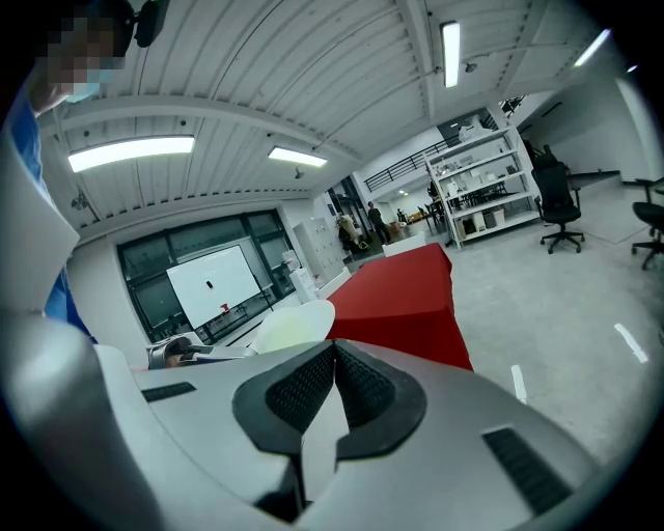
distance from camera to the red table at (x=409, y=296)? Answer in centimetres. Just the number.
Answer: 50.4
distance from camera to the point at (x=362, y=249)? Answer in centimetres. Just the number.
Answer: 519.2
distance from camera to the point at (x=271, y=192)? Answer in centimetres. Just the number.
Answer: 344.1
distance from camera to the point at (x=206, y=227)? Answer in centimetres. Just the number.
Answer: 260.0
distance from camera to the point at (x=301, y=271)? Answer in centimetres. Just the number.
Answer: 322.2
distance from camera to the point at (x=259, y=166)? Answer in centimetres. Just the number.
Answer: 233.3
